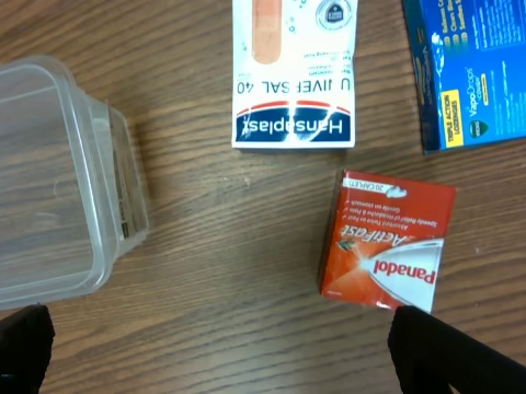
Is the gap between the fingertips and the container at (3, 165) smaller than 50 centimeters? (yes/no) Yes
Is the gap between the fingertips and the blue cardboard carton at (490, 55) smaller than 30 centimeters? (yes/no) Yes
